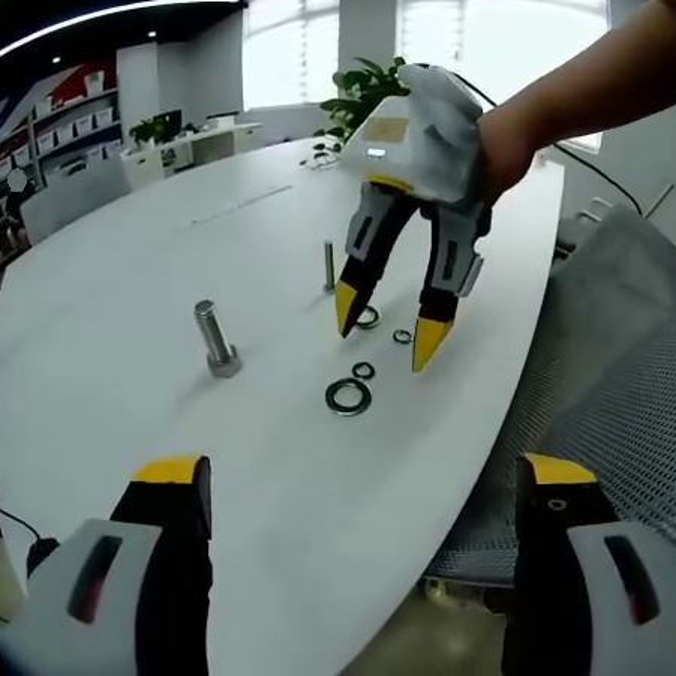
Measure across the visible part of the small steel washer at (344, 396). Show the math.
Real span ≈ 3.6 cm
Opposite edges: (326, 396), (370, 396)
Span in the image = 370 - 326 = 44 px
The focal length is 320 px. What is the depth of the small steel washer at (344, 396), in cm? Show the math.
Distance from the camera = focal length * real span / span in the image = 320 * 3.6 / 44 = 26.2 cm
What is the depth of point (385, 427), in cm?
22.6
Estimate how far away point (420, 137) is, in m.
0.14
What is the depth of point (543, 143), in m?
0.18
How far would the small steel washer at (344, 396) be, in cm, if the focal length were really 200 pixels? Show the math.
Distance from the camera = focal length * real span / span in the image = 200 * 3.6 / 44 = 16.4 cm
